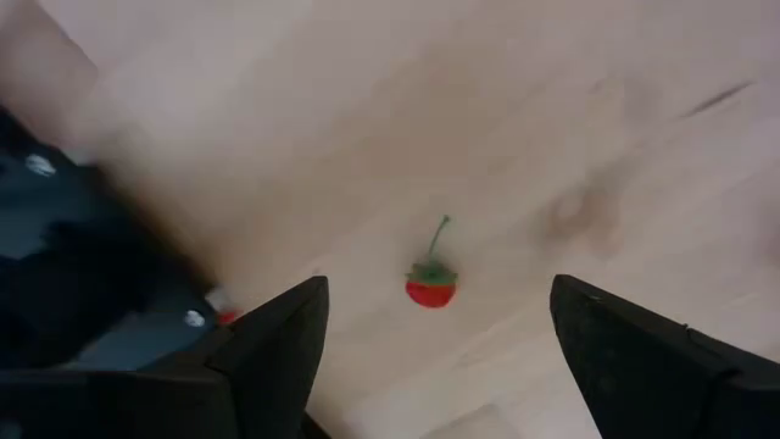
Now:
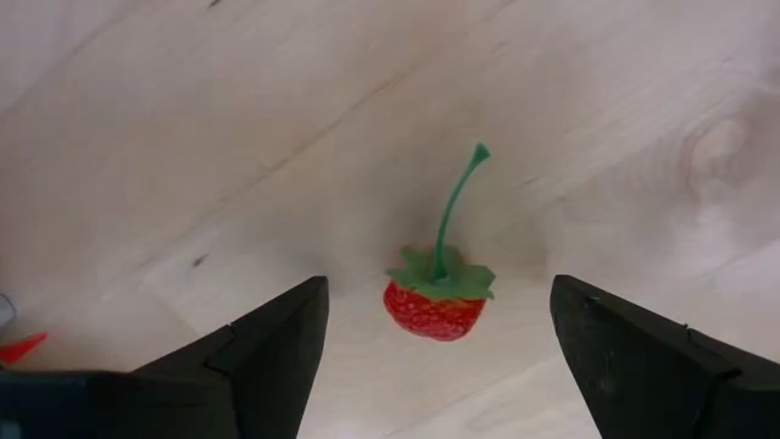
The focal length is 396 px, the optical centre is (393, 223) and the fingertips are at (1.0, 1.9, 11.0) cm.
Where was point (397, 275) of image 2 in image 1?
[410, 276]
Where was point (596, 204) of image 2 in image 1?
[510, 240]
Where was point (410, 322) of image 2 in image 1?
[419, 300]
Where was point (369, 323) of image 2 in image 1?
[397, 301]
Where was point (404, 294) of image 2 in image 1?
[413, 285]
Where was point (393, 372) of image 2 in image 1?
[411, 329]
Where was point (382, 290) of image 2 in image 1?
[404, 284]
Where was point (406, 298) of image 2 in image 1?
[415, 287]
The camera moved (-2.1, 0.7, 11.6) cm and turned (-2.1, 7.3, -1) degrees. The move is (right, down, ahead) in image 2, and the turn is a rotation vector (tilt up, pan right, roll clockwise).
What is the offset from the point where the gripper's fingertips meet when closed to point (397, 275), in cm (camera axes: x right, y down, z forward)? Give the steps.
Same point in image 1: (410, 276)
Lens distortion: small
Corrected for the turn = (410, 276) rotated by (2.1, -7.3, 1) degrees = (359, 261)
Parallax in x = 359 − 397 = -38 px
Pixels from centre = 359 − 393 = -34 px
Depth = (focal length × move right − pixels from centre × move ahead) / parallax = (396 × (-2.1) − (-34) × 11.6) / (-38) = (-831.6 − (-394.4)) / (-38) = -437.2 / (-38) = 11.5 cm
Right of the camera = (x − centre x) × depth / focal length = (397 − 393) × 11.5 / 396 = 0.1 cm
Down from the camera = (y − centre y) × depth / focal length = (275 − 223) × 11.5 / 396 = 1.5 cm
Offset = (right, down, depth) − fingertips = (0.1, 1.5, 11.5) − (1.0, 1.9, 11.0) = (-0.9, -0.4, 0.5) cm
If I closed now, would that point be between the fingertips? maybe
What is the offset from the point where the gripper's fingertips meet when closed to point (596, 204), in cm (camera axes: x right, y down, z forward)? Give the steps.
Same point in image 1: (510, 240)
Lens distortion: small
Corrected for the turn = (510, 240) rotated by (2.1, -7.3, 1) degrees = (457, 227)
Parallax in x = 457 − 596 = -139 px
Pixels from centre = 457 − 393 = 64 px
Depth = (focal length × move right − pixels from centre × move ahead) / parallax = (396 × (-2.1) − 64 × 11.6) / (-139) = (-831.6 − 742.4) / (-139) = -1574 / (-139) = 11.3 cm
Right of the camera = (x − centre x) × depth / focal length = (596 − 393) × 11.3 / 396 = 5.8 cm
Down from the camera = (y − centre y) × depth / focal length = (204 − 223) × 11.3 / 396 = -0.5 cm
Offset = (right, down, depth) − fingertips = (5.8, -0.5, 11.3) − (1.0, 1.9, 11.0) = (4.8, -2.4, 0.3) cm
If I closed now, would that point be between the fingertips? no
